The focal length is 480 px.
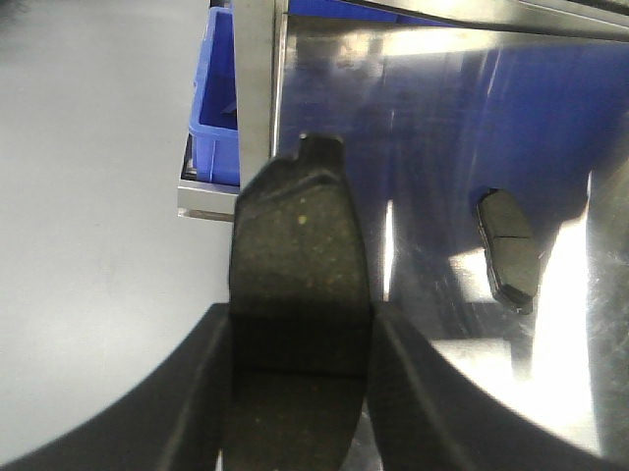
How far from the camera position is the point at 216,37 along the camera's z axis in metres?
0.939

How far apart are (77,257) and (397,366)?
127.3 centimetres

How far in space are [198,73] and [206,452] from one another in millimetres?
870

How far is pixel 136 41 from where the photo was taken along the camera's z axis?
5.247 feet

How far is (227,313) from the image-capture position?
11.4 cm

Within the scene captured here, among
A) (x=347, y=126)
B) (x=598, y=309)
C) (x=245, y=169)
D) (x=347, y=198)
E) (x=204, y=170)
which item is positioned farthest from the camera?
(x=204, y=170)

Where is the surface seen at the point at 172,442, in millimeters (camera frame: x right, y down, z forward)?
(-18, 31, 66)

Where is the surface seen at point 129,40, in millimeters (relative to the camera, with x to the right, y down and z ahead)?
(-570, -563, 1599)

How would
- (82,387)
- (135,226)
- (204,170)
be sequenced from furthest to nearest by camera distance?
1. (135,226)
2. (82,387)
3. (204,170)

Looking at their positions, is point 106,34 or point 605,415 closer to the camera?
point 605,415

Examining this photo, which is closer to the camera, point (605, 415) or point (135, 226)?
point (605, 415)

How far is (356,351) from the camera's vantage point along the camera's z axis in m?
0.113

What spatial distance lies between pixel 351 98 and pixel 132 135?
107.9cm

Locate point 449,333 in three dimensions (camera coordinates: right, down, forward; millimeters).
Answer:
(105, 87, 352)

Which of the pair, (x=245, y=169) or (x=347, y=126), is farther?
(x=245, y=169)

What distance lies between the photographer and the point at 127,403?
0.250 feet

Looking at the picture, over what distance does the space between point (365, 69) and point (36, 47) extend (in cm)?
142.6

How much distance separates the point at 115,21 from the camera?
164.0 centimetres

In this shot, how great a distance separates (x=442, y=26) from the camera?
570 millimetres

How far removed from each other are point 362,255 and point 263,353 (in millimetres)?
33

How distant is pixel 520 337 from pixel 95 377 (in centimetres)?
98.8

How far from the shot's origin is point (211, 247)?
124.4 cm

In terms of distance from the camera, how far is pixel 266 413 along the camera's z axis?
0.395ft
